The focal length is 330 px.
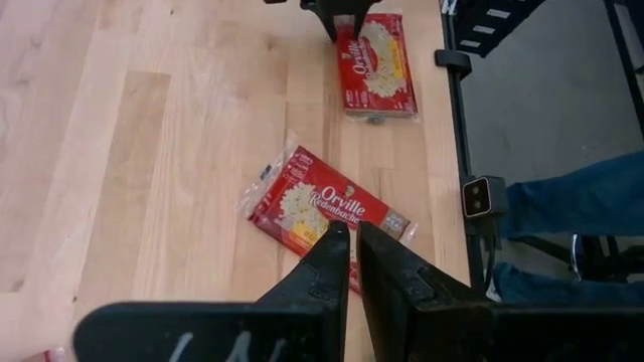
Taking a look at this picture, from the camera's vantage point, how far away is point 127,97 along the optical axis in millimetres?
368

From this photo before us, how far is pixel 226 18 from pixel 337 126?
0.205 m

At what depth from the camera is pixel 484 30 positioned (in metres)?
0.667

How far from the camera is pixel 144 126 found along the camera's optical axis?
0.363 meters

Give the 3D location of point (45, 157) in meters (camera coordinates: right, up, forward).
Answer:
(-0.288, 0.028, 0.333)

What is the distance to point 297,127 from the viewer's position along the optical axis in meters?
0.401

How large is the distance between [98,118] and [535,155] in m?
1.689

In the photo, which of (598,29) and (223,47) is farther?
(598,29)

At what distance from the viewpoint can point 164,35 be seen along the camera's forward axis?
0.400m

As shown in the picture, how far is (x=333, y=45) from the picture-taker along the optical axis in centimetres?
44.8

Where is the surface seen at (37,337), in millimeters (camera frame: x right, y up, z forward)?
(-256, -137, 289)

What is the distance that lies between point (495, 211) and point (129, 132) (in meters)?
0.419

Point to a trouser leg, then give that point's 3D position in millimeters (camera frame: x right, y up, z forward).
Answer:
(578,196), at (620, -30, 788)

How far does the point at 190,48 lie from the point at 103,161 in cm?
17.0

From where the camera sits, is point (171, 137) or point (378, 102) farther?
point (378, 102)

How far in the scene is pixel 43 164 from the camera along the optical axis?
0.330 meters

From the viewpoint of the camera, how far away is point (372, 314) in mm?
85

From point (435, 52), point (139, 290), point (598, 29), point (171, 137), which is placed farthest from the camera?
point (598, 29)
